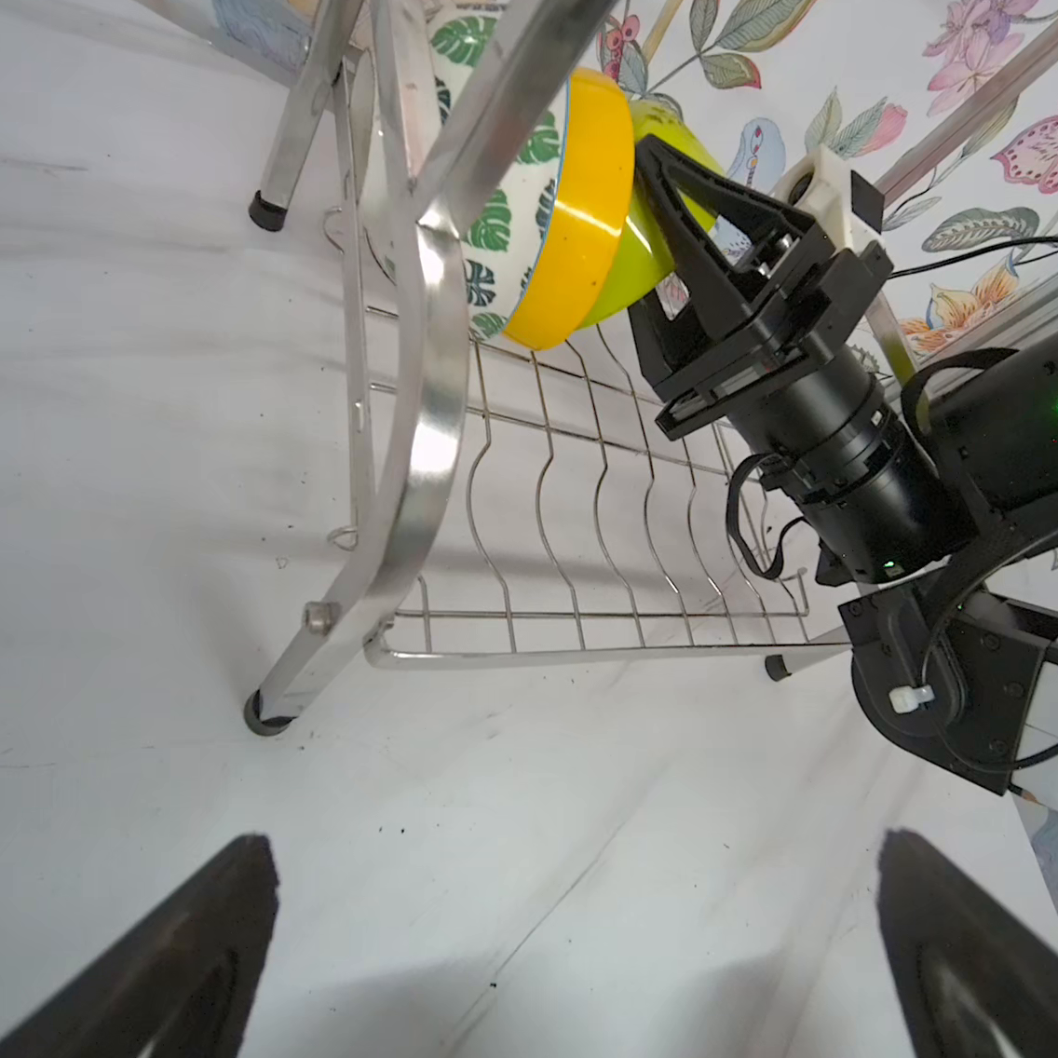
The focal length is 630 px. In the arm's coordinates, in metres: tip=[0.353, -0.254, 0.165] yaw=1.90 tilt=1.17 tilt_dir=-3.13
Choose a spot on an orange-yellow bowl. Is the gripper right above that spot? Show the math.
Orange-yellow bowl: at (579, 216)
Where the gripper would land: (274, 935)
Gap right in the image ≈ 0.019 m
Gap up in the image ≈ 0.207 m
Image right, in the arm's axes = (cos(yaw), sin(yaw)) = (cos(1.90), sin(1.90)) = (-0.323, 0.946)
Image up, in the arm's axes = (-sin(yaw), cos(yaw)) = (-0.946, -0.323)
Move = gap right × image right + gap up × image up = 0.019 × (-0.323, 0.946) + 0.207 × (-0.946, -0.323) = (-0.202, -0.049) m
New position = tip + move = (0.353, -0.254) + (-0.202, -0.049) = (0.151, -0.303) m
Length of the move = √((-0.202)² + (-0.049)²) = 0.208 m
Lined up (within 0.02 m)? 0.208 ≥ 0.02, so no
